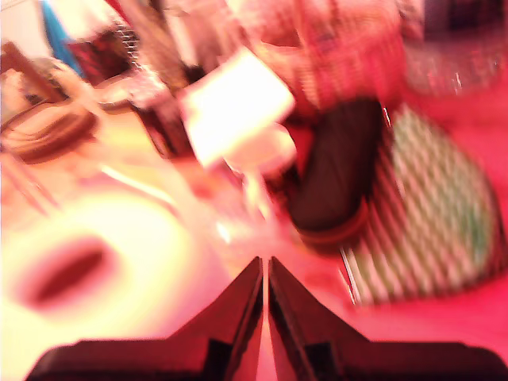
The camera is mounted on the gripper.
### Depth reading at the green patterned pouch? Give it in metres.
roughly 0.352 m

